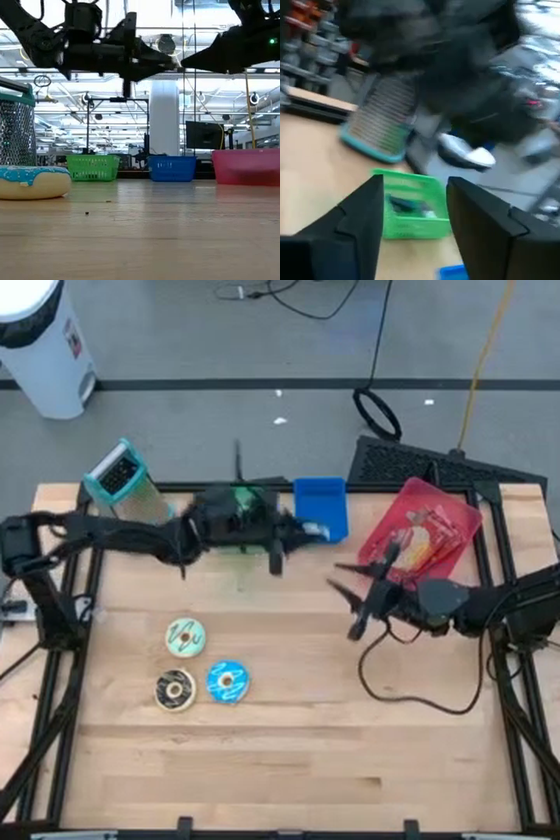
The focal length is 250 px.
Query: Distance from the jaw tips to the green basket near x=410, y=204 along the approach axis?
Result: Approx. 29.2 centimetres
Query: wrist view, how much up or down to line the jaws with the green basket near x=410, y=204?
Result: Down: 21.3 centimetres
